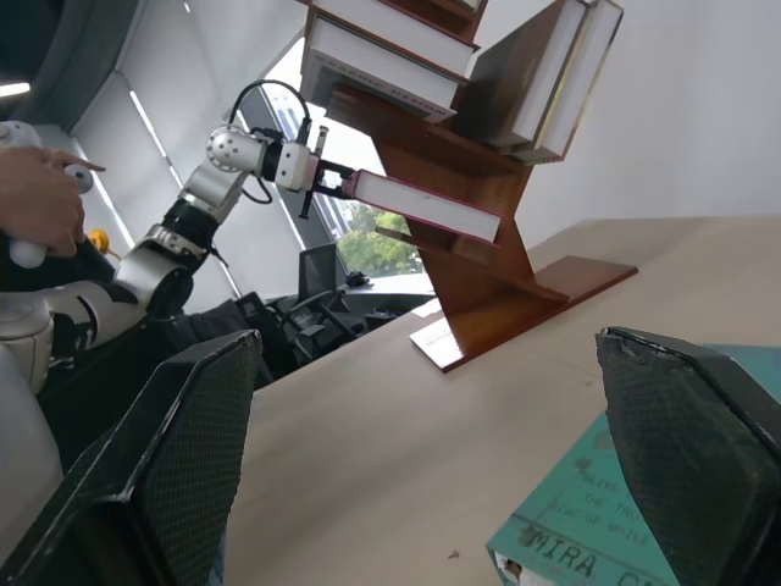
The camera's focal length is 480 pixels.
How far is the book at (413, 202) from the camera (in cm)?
50.5
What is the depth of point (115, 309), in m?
0.483
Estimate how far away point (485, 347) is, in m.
0.580
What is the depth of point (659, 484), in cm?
7.7
